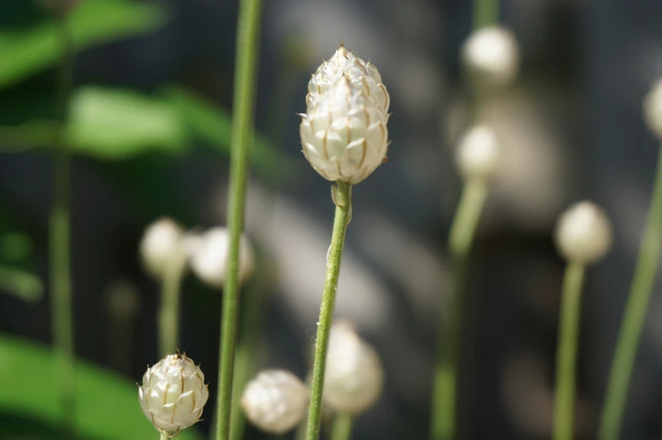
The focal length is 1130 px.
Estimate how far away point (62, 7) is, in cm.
21.2
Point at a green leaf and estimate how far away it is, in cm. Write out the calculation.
Position in the image: (221, 132)
Endpoints: (165, 93), (292, 176)
Size in the image = sqrt((292 - 165)^2 + (176 - 93)^2) = 152 px
Physical size ≈ 4.1 cm
Distance = focal length * physical size / size in the image = 1130 * 4.1 / 152 = 30.5 cm
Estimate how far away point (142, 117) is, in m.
0.309
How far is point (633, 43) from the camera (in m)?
0.381
